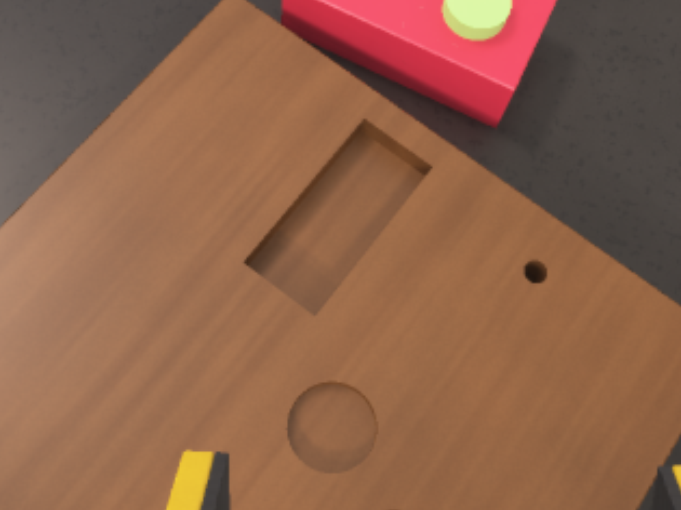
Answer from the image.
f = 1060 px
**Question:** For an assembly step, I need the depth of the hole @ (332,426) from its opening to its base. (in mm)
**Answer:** 3 mm

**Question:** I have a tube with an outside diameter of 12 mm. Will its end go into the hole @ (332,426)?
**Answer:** Yes

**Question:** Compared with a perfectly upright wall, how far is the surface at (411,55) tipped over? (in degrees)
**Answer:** 1°

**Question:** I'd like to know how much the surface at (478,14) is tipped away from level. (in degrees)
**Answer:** 0°

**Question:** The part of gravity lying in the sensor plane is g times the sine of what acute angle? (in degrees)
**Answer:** 19°

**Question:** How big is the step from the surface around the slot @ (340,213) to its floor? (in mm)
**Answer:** 8 mm

